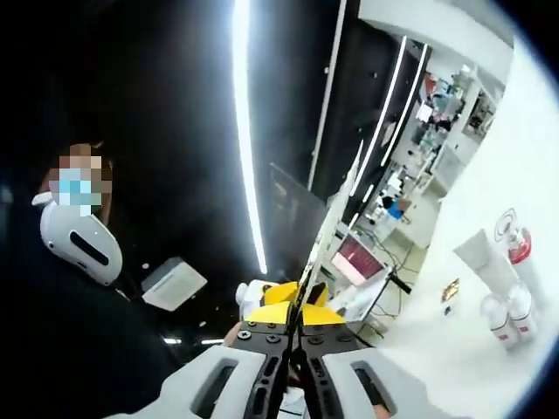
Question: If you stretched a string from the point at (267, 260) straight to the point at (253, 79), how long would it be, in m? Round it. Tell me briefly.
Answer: distance from the point at (267, 260) to the point at (253, 79) is roughly 3.96 m

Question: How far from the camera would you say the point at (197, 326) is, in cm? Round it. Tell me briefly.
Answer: Seen from the camera, the point at (197, 326) lies at a depth of 405 cm.

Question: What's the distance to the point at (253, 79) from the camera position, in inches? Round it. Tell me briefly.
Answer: In camera coordinates, the point at (253, 79) has a depth of 65 in.

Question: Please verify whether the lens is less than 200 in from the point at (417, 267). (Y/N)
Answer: Y

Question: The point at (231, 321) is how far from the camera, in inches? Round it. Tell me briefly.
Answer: Along the camera's viewing axis, the point at (231, 321) is 199 in out.

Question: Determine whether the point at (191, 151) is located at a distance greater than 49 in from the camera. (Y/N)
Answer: Y

